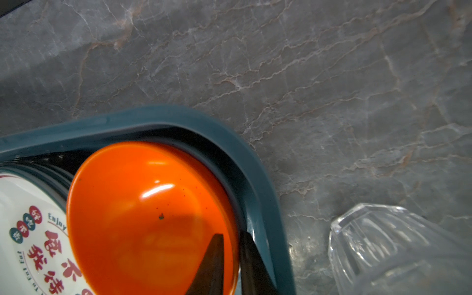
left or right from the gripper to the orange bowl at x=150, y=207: Left
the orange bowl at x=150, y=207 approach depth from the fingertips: 3.0 cm
